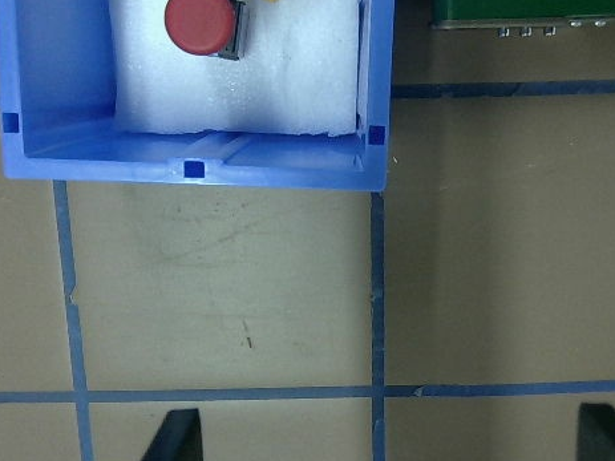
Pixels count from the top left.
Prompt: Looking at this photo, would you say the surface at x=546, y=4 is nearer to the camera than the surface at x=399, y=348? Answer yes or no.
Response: yes

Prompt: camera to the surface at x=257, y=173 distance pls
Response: 32.2 centimeters

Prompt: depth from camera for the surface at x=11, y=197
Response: 47.6 centimeters

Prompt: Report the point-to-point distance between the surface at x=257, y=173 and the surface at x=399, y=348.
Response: 23.3 centimeters

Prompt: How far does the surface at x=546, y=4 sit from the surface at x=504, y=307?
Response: 23.2 centimeters

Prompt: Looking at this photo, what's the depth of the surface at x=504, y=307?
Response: 48.1 centimeters

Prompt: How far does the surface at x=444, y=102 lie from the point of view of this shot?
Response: 44.5 centimeters

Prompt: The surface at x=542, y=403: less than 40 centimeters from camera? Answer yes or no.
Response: no

